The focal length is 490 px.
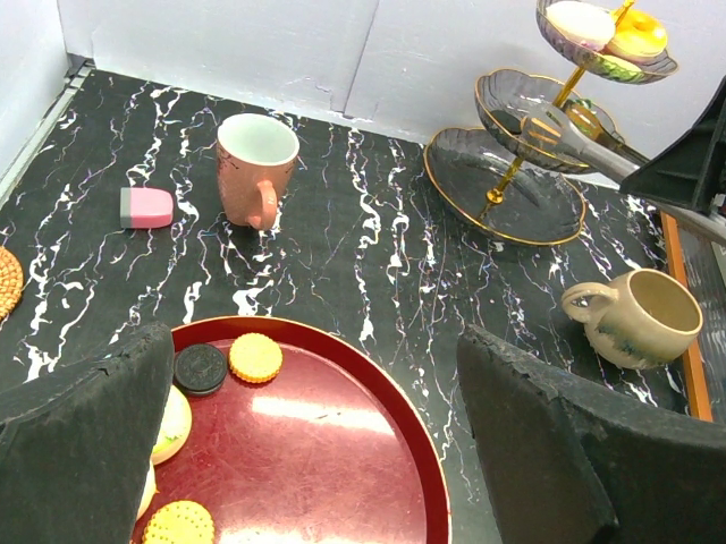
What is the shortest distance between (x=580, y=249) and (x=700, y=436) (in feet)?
2.259

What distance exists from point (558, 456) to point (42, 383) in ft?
0.320

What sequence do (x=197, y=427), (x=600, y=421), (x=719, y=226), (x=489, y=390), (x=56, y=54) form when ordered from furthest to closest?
(x=56, y=54)
(x=719, y=226)
(x=197, y=427)
(x=489, y=390)
(x=600, y=421)

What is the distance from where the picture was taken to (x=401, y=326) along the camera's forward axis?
52.1 cm

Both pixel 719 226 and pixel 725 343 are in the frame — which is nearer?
pixel 719 226

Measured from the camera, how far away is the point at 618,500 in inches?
2.81

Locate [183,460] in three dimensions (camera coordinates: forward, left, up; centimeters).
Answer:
(36.6, 13.9, -14.6)

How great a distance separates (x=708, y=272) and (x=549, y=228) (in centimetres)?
25.7

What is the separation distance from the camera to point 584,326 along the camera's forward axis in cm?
60.7

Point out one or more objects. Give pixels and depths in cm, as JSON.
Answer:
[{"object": "dark biscuit", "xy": [200, 367], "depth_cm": 40.6}]

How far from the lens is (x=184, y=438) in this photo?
1.190ft

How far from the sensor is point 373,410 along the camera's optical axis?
0.445 m

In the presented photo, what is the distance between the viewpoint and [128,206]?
19.04 inches

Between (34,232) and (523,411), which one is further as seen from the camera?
(34,232)

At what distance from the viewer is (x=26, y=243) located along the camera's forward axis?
0.445m

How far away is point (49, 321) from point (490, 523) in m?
0.417

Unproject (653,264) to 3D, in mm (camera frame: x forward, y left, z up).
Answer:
(733, -414, 10)

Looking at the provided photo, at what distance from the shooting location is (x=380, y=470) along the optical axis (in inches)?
16.20
